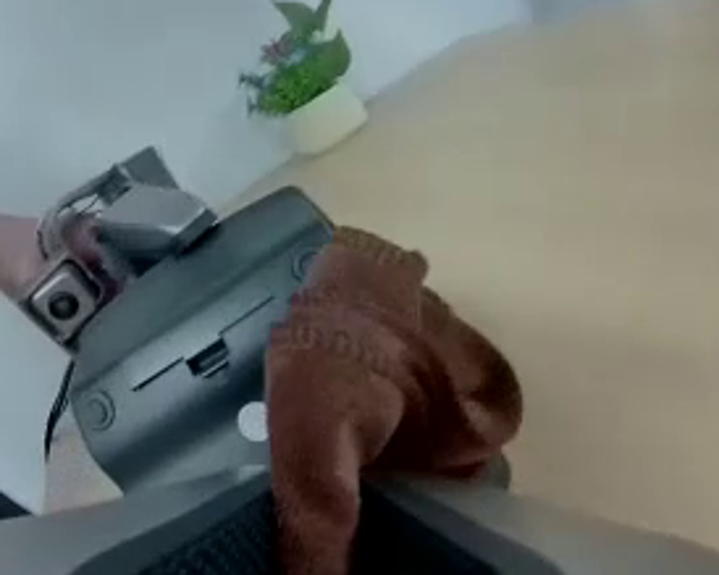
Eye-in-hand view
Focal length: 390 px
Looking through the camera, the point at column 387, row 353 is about 0.105 m away.
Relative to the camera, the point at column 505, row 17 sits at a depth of 0.912 m.
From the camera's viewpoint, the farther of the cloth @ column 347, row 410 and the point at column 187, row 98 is the point at column 187, row 98.
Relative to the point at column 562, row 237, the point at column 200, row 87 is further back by 0.362 m.
